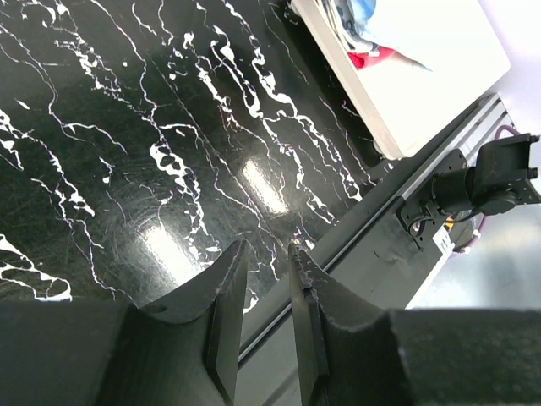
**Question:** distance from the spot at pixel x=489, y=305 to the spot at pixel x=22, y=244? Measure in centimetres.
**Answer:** Between the spot at pixel x=489, y=305 and the spot at pixel x=22, y=244, the distance is 65.2 cm.

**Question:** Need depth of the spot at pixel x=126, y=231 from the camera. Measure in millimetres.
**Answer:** Looking through the camera, the spot at pixel x=126, y=231 is about 320 mm away.

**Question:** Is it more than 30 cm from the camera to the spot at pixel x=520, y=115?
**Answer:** yes

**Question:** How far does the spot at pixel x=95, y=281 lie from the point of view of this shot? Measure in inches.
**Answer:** Measured from the camera, the spot at pixel x=95, y=281 is 11.8 in away.

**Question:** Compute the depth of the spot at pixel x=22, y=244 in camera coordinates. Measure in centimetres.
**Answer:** The estimated depth of the spot at pixel x=22, y=244 from the camera is 28.1 cm.

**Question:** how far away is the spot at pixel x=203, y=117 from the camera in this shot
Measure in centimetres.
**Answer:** Measured from the camera, the spot at pixel x=203, y=117 is 37.4 cm away.

